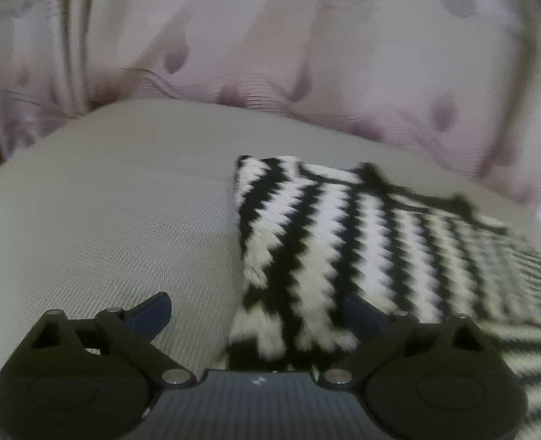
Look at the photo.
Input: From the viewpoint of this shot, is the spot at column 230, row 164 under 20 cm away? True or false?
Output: false
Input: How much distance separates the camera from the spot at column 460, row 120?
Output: ~41.6 cm
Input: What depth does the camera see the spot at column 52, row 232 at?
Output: ~17.6 cm
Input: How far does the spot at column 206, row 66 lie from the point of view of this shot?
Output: ~45.8 cm
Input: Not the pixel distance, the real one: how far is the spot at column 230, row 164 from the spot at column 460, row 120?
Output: ~44.1 cm
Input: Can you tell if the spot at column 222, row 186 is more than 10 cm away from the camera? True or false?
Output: true
